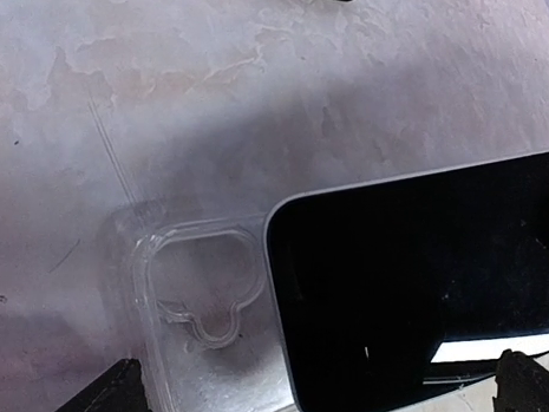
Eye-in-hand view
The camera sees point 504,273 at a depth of 11.2 centimeters.
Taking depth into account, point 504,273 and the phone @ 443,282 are 2.2 centimeters apart.
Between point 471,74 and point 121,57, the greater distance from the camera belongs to point 471,74.
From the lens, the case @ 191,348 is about 12.7 centimeters away.
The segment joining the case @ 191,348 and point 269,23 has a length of 13.3 centimeters.
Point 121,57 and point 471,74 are 24.0 centimeters apart.
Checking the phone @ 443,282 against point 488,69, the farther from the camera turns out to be point 488,69.
